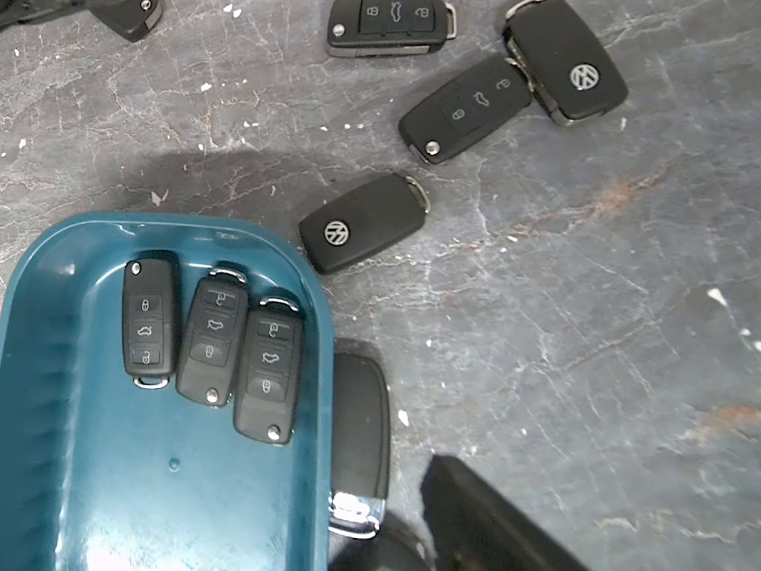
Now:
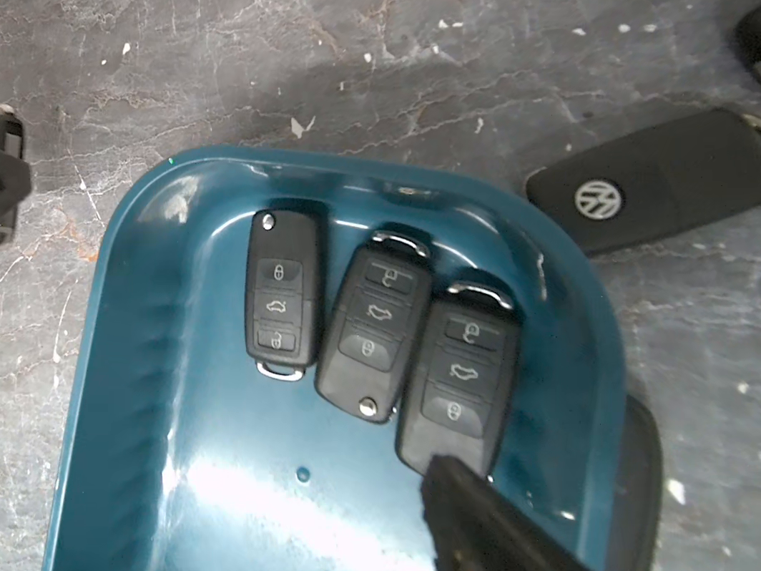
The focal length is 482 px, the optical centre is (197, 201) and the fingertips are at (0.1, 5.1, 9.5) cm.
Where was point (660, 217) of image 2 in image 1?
[370, 241]
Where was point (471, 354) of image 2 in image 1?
[274, 344]
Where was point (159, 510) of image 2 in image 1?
[60, 523]
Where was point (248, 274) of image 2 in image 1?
[123, 309]
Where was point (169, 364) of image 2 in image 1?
[65, 394]
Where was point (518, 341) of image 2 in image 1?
[302, 332]
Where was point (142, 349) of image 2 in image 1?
[42, 380]
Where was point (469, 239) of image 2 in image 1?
[270, 267]
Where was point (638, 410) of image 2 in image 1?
[373, 367]
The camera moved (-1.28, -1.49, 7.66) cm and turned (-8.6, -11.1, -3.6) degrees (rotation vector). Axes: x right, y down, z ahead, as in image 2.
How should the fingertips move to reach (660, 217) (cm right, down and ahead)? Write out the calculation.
In image 1: (370, 241)
Lens distortion: small
Without the rotation = (370, 241) rotated by (8.6, 11.1, 3.6) degrees = (483, 184)
Shift in x = 483 - 660 = -177 px
Pixels from centre = 483 - 197 = 286 px
Depth = (focal length × move right - pixels from centre × move ahead) / shift = (482 × (-1.28) - 286 × 7.66) / (-177) = (-616.96 - 2190.76) / (-177) = -2807.72 / (-177) = 15.9 cm
Right of the camera = (x - centre x) × depth / focal length = (660 - 197) × 15.9 / 482 = 15.3 cm
Down from the camera = (y - centre y) × depth / focal length = (217 - 201) × 15.9 / 482 = 0.5 cm
From the fingertips = (right, down, depth) - fingertips = (15.3, 0.5, 15.9) - (0.1, 5.1, 9.5) = (15.2, -4.6, 6.4) cm
Is that point where the fingertips would close? no
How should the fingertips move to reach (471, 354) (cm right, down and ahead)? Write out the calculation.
In image 1: (274, 344)
Lens distortion: small
Without the rotation = (274, 344) rotated by (8.6, 11.1, 3.6) degrees = (363, 280)
Shift in x = 363 - 471 = -108 px
Pixels from centre = 363 - 197 = 166 px
Depth = (focal length × move right - pixels from centre × move ahead) / shift = (482 × (-1.28) - 166 × 7.66) / (-108) = (-616.96 - 1271.56) / (-108) = -1888.52 / (-108) = 17.5 cm
Right of the camera ≈ 10.0 cm
Down from the camera ≈ 5.2 cm
From the fingertips = (right, down, depth) - fingertips = (10.0, 5.2, 17.5) - (0.1, 5.1, 9.5) = (9.9, 0.1, 8.0) cm
Is that point where the fingertips would close? no
